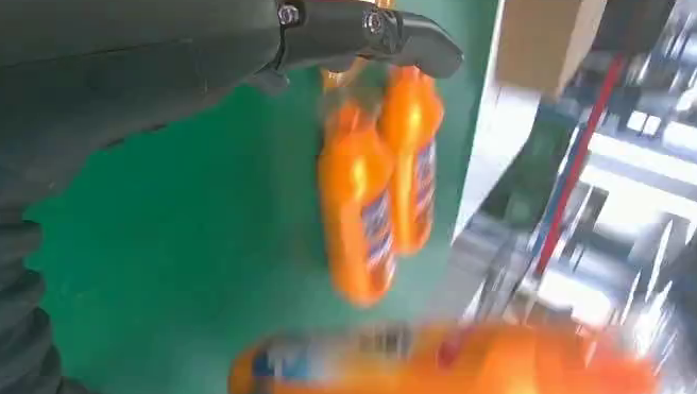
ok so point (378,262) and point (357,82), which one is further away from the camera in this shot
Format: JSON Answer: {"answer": "point (378,262)"}
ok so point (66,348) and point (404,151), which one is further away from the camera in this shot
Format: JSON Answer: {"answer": "point (404,151)"}
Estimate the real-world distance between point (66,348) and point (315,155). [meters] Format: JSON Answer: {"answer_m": 0.27}
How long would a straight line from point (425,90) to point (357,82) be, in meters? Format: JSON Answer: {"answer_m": 0.09}
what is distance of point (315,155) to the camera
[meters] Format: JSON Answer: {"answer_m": 0.48}
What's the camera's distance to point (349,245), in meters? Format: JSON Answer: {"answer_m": 0.51}
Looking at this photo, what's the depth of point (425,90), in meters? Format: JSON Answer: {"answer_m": 0.52}
